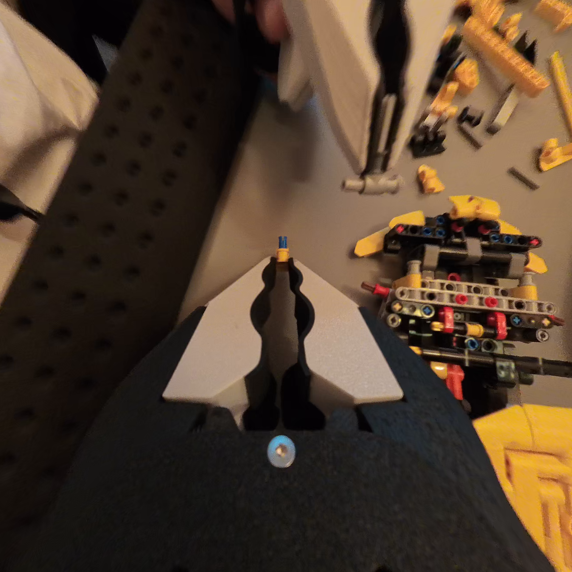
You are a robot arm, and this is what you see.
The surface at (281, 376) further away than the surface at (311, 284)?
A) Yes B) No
A
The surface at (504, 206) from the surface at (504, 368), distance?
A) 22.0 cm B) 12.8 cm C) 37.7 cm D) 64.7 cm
B
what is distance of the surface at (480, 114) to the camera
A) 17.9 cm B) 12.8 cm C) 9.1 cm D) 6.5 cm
A
